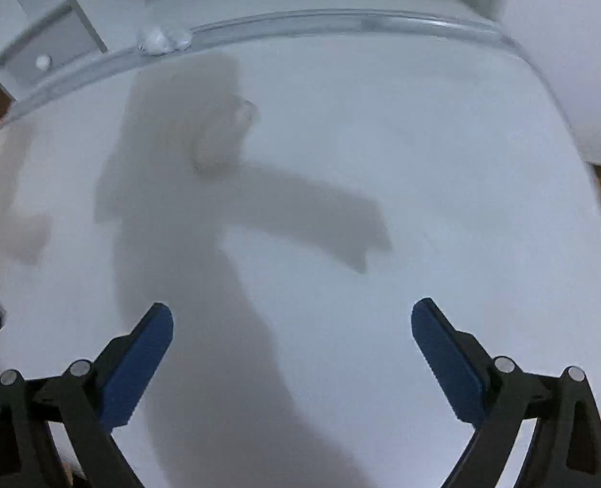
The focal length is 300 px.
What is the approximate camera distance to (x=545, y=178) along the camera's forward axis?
149mm

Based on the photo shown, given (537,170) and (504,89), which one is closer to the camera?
(537,170)

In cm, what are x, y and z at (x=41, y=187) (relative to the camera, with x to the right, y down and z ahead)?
(-24.2, -4.7, 19.3)

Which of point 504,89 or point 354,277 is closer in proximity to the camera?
point 354,277

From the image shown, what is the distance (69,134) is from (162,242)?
0.604 ft

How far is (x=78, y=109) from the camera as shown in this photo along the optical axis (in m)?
0.220

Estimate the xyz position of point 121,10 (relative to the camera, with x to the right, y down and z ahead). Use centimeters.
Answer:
(-25.6, -32.7, 26.1)

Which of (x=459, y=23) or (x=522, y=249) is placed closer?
(x=522, y=249)

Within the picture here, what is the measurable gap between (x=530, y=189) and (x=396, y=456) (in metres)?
0.177

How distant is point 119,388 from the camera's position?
6.3 centimetres

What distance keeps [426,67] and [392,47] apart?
1.37 inches

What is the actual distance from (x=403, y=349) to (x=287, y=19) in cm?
28.2

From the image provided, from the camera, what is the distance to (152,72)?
0.217 meters

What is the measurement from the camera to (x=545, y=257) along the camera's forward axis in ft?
0.441

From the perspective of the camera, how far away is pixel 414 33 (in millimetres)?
202

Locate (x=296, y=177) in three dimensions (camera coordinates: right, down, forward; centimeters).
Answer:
(-0.2, -3.8, 16.6)

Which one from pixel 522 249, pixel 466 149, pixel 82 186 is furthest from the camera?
pixel 82 186

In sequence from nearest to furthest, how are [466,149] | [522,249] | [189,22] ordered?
1. [522,249]
2. [466,149]
3. [189,22]

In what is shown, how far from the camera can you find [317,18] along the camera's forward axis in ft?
0.712

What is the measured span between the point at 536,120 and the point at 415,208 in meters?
0.147

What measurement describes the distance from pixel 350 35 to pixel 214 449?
31.1 cm

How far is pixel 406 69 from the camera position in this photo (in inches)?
7.36

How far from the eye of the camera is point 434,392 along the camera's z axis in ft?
0.404
